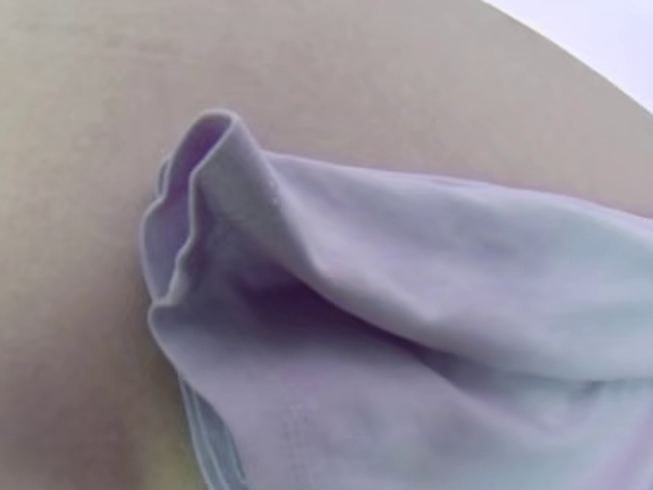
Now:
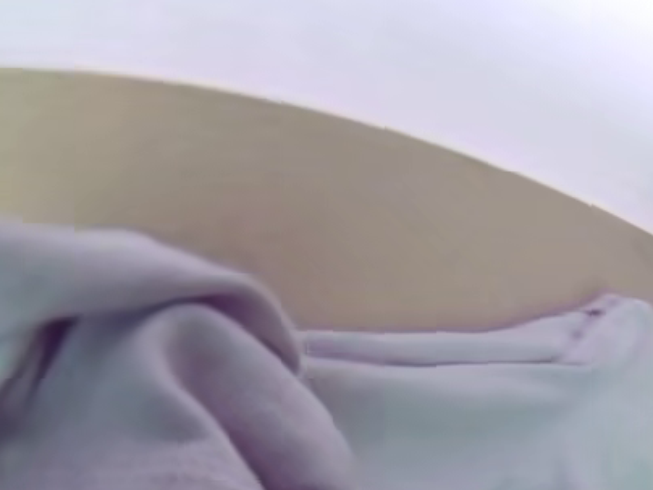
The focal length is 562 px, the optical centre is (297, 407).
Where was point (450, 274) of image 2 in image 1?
[518, 146]
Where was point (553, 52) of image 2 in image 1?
out of view
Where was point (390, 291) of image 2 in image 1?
[449, 154]
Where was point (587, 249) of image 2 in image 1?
[649, 154]
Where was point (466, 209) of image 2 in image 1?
[527, 77]
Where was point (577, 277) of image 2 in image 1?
[644, 181]
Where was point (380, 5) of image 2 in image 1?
out of view
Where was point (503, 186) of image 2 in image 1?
[562, 64]
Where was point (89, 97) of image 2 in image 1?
out of view
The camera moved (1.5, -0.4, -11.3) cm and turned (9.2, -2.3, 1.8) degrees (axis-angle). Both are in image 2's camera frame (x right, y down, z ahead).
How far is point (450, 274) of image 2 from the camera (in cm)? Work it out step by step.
Same point in image 1: (518, 146)
Lens distortion: too large to triangulate
Depth by eye ≈ 38.7 cm
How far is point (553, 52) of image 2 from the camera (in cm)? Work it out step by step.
Same point in image 1: out of view, so can't triangulate
Depth by eye ≈ 37.9 cm
